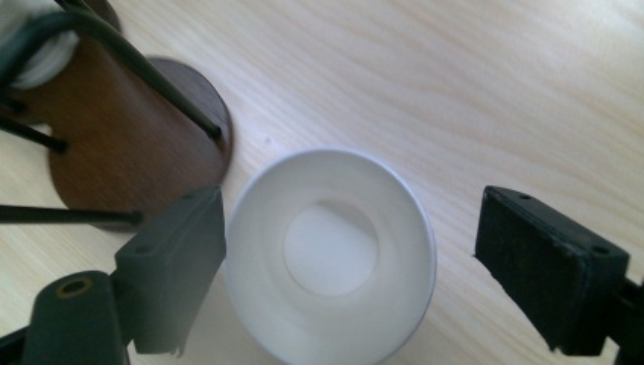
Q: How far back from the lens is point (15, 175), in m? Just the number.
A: 0.199
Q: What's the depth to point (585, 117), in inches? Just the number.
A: 7.8
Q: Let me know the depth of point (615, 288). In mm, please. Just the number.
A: 62
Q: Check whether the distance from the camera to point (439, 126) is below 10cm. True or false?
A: False
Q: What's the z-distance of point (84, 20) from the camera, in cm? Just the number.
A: 8.4
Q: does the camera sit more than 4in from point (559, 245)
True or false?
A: False
